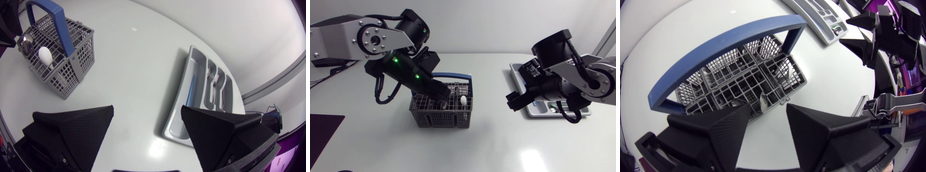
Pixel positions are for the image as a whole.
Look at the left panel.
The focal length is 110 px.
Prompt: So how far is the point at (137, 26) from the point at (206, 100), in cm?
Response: 41.3

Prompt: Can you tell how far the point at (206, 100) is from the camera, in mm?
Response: 362

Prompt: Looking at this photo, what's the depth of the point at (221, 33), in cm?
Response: 50.2

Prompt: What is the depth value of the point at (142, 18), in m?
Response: 0.472

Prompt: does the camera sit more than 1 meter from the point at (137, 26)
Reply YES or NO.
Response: NO.

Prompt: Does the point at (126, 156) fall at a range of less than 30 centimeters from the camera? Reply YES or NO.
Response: YES.

